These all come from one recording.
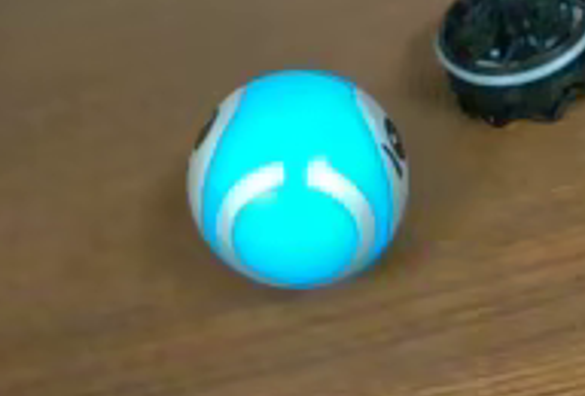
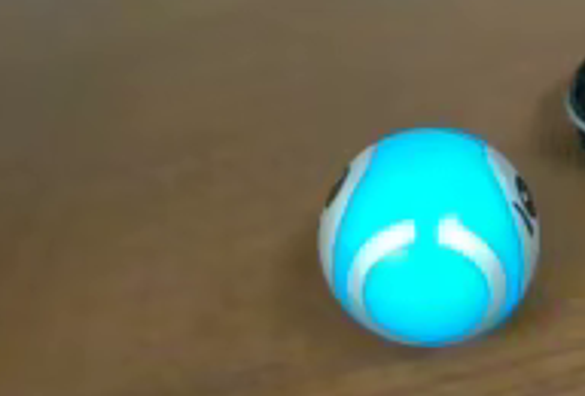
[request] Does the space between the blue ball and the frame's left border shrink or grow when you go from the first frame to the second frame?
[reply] grow
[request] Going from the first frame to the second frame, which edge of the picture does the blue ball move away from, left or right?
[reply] left
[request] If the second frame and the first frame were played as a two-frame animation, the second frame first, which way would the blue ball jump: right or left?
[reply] left
